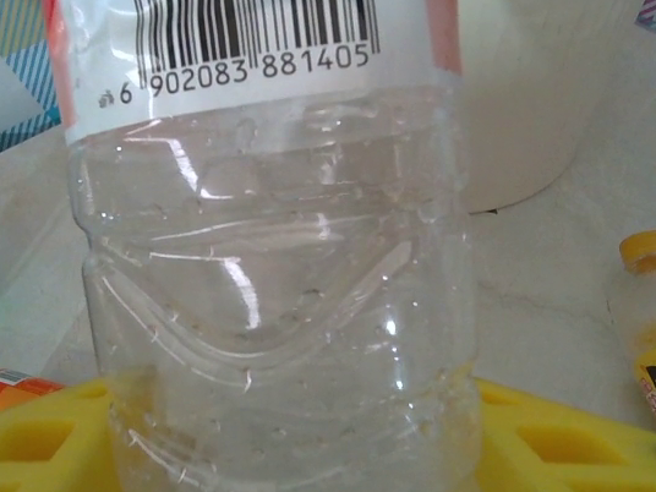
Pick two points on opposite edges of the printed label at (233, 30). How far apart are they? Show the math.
Actual size ≈ 5.8 cm
Endpoints: (64, 32), (430, 28)
Size in the image = sqrt((430 - 64)^2 + (32 - 28)^2) = 366 px
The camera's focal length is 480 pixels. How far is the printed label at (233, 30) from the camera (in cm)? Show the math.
Depth = focal length * actual size / size in the image = 480 * 5.8 / 366 = 7.6 cm
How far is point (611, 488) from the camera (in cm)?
5.7
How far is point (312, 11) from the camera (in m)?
0.07
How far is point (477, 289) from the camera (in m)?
0.36
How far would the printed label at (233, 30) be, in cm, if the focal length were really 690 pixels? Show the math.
Depth = focal length * actual size / size in the image = 690 * 5.8 / 366 = 10.9 cm
